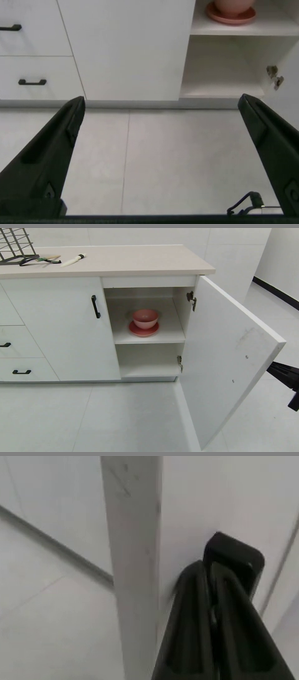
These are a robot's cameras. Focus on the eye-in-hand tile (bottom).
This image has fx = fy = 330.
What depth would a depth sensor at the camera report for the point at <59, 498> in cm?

93.9 cm.

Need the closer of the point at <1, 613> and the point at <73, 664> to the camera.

The point at <73, 664>.

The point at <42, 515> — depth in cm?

110.0 cm.

